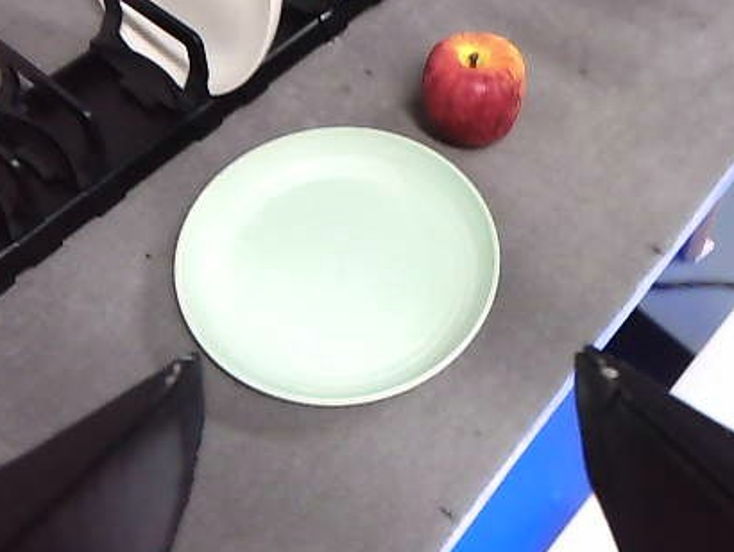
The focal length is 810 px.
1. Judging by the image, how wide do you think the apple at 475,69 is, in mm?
68
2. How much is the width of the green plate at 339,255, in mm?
199
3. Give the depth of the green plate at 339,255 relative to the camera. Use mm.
522
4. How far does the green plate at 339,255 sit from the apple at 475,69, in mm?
151
